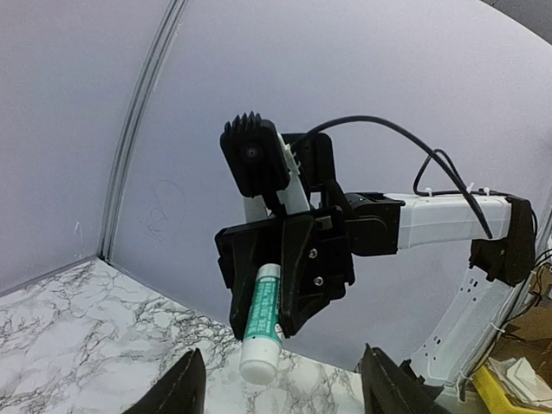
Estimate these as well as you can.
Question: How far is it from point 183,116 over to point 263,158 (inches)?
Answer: Roughly 20.8 inches.

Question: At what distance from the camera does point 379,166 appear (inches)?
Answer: Around 22.2 inches.

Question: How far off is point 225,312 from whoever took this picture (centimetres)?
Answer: It's roughly 64.6 centimetres from the lens.

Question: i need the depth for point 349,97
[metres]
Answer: Roughly 0.560 metres.

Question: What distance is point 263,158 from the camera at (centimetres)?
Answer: Roughly 18.8 centimetres.

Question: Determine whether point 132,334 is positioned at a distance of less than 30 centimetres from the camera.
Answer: no

